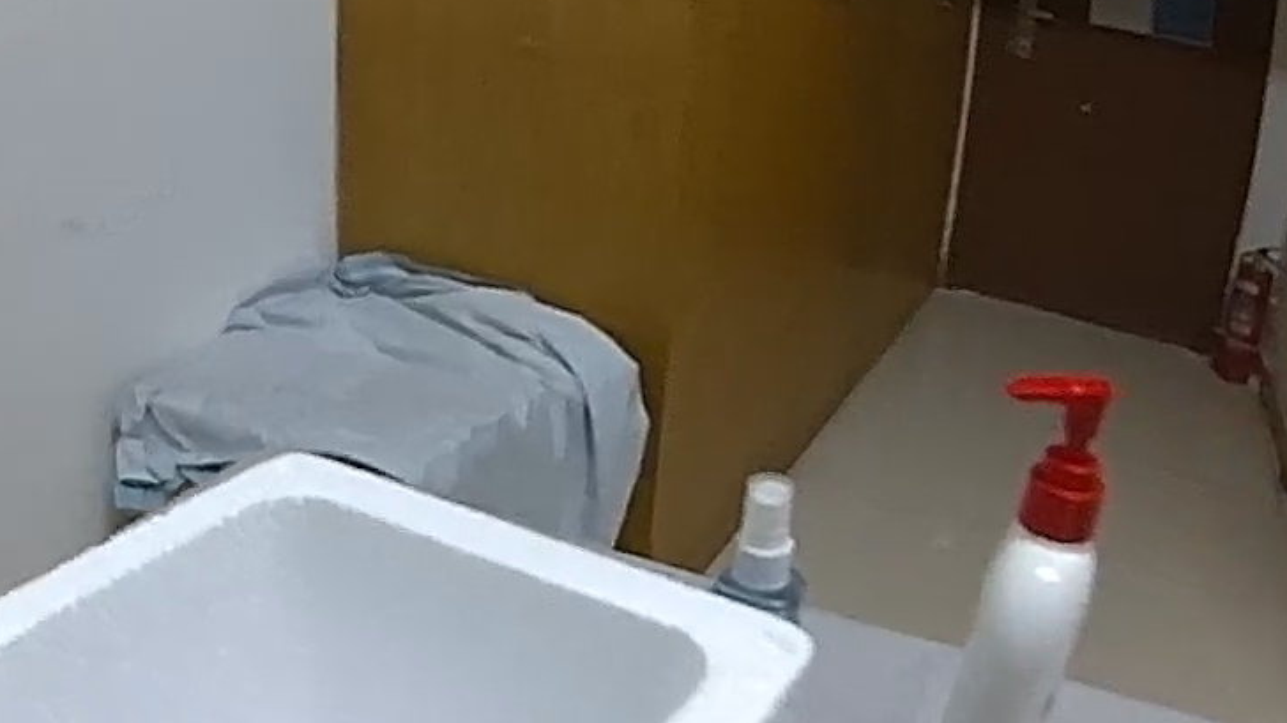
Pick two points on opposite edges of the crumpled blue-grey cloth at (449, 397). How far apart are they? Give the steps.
Physical size ≈ 70.3 cm
Endpoints: (136, 379), (644, 409)
Apparent size = √((644 − 136)² + (409 − 379)²) = 509 px
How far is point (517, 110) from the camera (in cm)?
149.1
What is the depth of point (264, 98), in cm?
149.1
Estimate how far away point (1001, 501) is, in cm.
231.9
